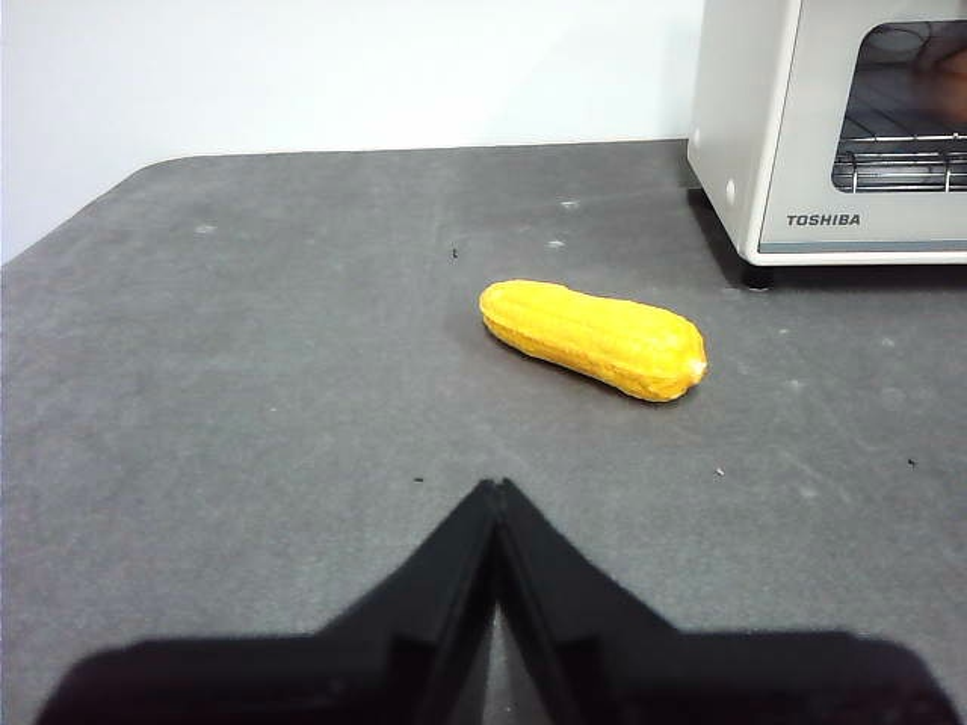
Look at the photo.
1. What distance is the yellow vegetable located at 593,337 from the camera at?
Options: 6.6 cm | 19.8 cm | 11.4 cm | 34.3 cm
34.3 cm
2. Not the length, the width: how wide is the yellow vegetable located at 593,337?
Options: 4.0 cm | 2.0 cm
4.0 cm
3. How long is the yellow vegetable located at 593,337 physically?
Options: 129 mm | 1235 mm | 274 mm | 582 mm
129 mm
